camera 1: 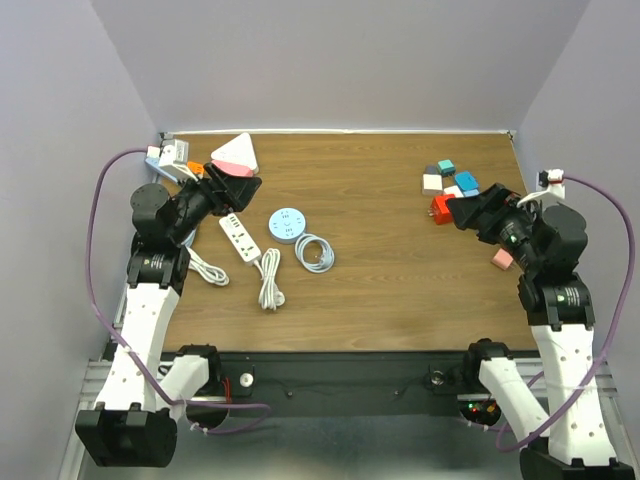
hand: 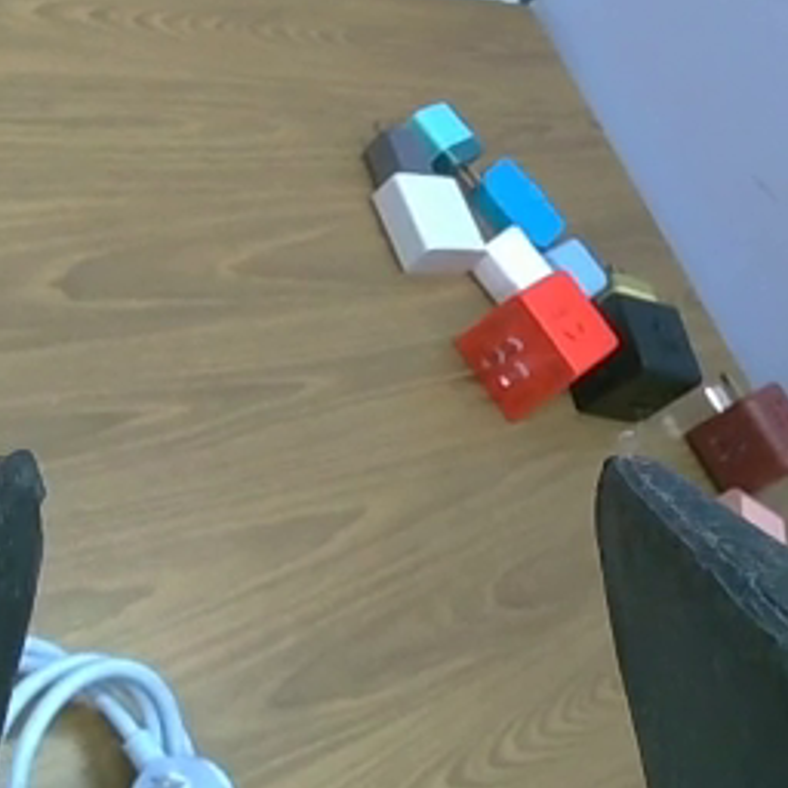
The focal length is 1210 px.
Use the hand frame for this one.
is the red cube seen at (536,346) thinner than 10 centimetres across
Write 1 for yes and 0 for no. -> 1
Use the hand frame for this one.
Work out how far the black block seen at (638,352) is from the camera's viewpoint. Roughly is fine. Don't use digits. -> seventy-two centimetres
